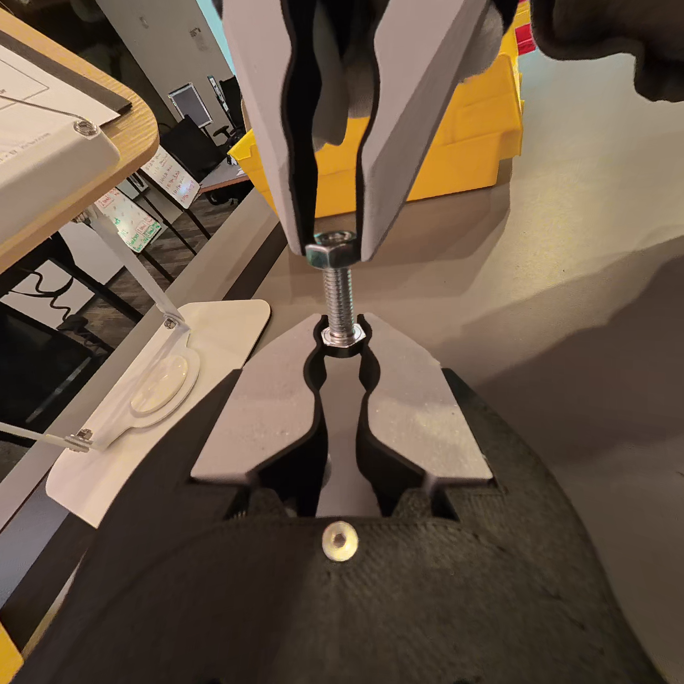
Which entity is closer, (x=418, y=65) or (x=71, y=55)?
(x=418, y=65)

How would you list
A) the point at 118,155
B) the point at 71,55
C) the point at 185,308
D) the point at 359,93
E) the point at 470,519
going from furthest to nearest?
1. the point at 185,308
2. the point at 71,55
3. the point at 118,155
4. the point at 359,93
5. the point at 470,519

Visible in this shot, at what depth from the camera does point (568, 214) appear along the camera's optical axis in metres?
0.231

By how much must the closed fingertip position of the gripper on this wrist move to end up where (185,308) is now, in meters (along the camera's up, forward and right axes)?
(0.032, 0.221, -0.199)

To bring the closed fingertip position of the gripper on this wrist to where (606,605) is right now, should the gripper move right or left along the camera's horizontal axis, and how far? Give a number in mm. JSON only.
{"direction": "right", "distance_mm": 41}

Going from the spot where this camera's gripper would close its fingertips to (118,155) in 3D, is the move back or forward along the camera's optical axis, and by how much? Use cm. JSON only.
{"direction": "forward", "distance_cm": 5.5}

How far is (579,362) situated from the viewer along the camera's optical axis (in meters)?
0.164

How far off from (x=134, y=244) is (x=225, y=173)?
1.481 m

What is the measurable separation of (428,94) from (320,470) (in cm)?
18.2

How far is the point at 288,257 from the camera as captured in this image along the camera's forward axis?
13.94 inches

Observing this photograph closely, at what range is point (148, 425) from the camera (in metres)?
0.252

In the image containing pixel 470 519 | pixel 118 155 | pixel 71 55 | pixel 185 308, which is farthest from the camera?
pixel 185 308

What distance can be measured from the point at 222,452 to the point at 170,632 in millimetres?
32

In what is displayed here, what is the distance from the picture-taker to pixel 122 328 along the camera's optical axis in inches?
116.54

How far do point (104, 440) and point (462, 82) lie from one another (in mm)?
425

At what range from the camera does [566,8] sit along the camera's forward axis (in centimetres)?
13.8

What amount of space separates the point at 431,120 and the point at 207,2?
288.13 inches

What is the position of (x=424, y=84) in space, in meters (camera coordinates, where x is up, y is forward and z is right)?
(0.061, 0.068, 0.019)

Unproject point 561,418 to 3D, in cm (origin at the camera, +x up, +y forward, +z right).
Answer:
(-4.0, 15.2, 11.6)

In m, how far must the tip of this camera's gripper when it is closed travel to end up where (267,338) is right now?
0.153

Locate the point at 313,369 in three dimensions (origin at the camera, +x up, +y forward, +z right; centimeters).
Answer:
(-1.0, 9.8, -1.0)

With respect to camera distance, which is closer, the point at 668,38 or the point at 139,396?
the point at 668,38

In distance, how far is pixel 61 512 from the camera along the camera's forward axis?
23.9 centimetres

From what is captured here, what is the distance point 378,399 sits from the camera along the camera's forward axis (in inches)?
3.22

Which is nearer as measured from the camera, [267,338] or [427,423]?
[427,423]

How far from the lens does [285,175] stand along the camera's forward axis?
0.268ft

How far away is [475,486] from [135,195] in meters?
4.645
